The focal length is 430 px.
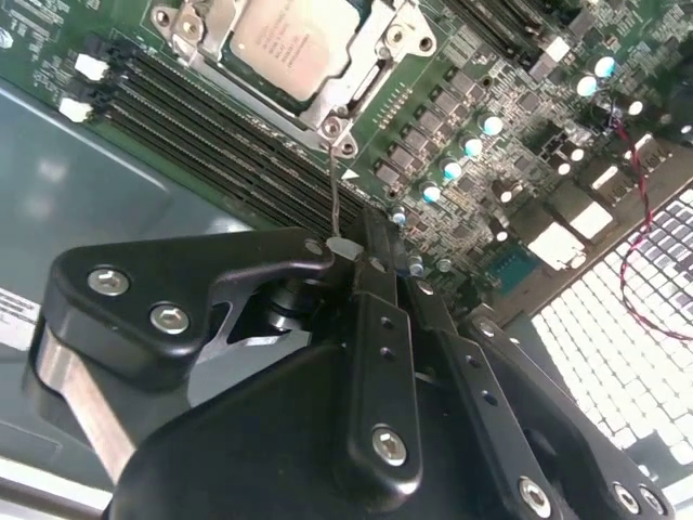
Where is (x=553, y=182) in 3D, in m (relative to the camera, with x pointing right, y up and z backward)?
(0.106, 0.038, -0.216)

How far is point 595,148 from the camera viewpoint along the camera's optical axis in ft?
0.670

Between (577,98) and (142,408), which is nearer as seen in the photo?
(142,408)

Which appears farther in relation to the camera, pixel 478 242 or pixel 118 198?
pixel 478 242

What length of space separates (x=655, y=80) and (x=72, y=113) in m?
0.257

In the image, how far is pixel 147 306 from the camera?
0.230ft

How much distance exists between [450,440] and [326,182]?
0.519 feet

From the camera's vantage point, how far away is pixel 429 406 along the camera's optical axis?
0.273 ft

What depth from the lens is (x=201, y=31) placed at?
175mm

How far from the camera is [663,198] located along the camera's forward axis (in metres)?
0.183

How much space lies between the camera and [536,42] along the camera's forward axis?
172mm

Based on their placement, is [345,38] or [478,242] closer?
[345,38]

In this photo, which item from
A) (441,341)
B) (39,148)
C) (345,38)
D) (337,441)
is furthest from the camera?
(39,148)

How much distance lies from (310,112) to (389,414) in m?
0.154

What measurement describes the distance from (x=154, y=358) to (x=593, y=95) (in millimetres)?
212

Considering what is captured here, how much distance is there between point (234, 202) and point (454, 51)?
0.414 ft

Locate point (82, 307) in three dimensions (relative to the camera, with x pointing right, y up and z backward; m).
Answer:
(-0.040, -0.007, -0.064)

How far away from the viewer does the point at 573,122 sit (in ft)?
0.657

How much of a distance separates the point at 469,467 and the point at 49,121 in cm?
22.0

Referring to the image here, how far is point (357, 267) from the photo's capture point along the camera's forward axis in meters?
0.118

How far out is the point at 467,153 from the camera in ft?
0.656

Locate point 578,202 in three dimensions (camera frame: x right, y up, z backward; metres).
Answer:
(0.109, 0.026, -0.199)

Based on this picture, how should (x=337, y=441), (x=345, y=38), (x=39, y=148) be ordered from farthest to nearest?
1. (x=39, y=148)
2. (x=345, y=38)
3. (x=337, y=441)
